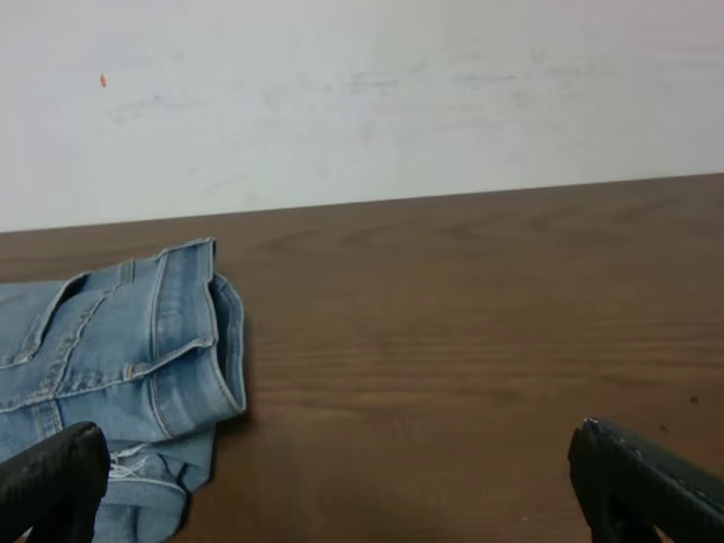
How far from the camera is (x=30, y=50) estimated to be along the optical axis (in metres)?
0.489

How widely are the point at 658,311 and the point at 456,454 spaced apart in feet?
0.756

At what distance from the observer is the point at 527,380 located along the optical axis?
0.343 m

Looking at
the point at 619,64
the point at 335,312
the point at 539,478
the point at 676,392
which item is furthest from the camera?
the point at 619,64

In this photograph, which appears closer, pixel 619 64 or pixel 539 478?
pixel 539 478

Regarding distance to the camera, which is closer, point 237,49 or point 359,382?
point 359,382

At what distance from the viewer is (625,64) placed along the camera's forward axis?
0.558 meters

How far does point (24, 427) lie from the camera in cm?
25.0

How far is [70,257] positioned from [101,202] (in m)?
0.087

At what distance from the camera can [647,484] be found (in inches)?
2.95

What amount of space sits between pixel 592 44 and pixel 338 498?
534 mm

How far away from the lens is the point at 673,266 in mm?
465

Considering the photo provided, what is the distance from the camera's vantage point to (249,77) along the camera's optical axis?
52.1cm

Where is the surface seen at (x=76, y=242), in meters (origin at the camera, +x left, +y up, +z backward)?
(0.331, 0.034, -0.549)

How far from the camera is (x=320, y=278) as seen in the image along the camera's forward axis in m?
0.466

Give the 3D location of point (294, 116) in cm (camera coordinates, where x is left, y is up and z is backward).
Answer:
(7.6, 17.3, -54.6)

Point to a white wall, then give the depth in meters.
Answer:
(337, 91), 0.537 meters

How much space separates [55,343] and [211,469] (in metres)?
0.124
